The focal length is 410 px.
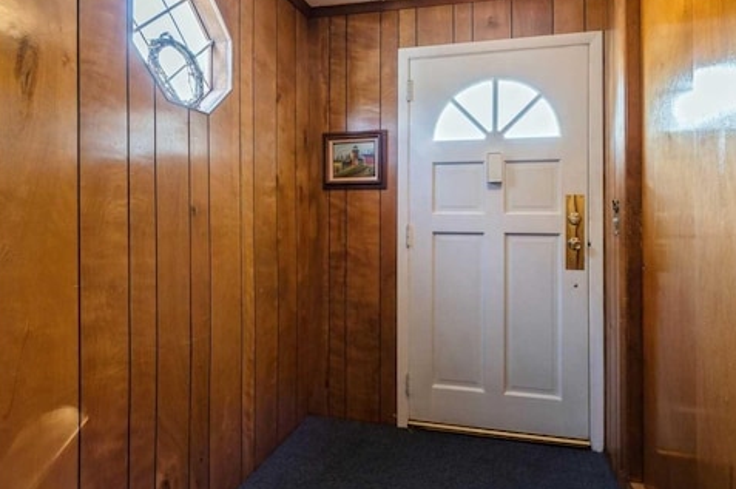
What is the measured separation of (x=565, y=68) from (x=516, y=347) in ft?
4.61

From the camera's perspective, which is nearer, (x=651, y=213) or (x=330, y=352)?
(x=651, y=213)

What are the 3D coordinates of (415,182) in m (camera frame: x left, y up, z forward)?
(-0.26, 0.33, 2.15)

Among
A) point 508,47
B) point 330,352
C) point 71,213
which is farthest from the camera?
point 330,352

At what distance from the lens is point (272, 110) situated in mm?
1948

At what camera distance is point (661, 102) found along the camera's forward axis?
129cm

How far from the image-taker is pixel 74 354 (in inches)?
43.8

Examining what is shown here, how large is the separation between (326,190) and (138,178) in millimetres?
1140

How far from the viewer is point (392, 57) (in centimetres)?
216

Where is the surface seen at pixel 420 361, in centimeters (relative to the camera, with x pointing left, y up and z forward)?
(-29, -62, 219)

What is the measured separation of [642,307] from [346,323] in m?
1.44

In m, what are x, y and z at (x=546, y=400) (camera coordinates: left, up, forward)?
(-0.90, -0.78, 2.00)

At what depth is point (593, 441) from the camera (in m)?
1.92

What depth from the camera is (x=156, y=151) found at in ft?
4.38

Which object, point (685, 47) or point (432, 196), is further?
point (432, 196)

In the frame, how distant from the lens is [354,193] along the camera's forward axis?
2.28 metres

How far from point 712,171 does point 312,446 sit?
1977 millimetres

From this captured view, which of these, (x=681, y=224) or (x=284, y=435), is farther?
(x=284, y=435)

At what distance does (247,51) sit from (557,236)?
1.64 meters

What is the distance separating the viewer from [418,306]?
2.19m

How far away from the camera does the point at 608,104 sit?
1.77m

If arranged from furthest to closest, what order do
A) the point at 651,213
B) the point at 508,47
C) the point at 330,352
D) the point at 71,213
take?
the point at 330,352 → the point at 508,47 → the point at 651,213 → the point at 71,213

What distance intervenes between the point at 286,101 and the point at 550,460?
6.97 ft
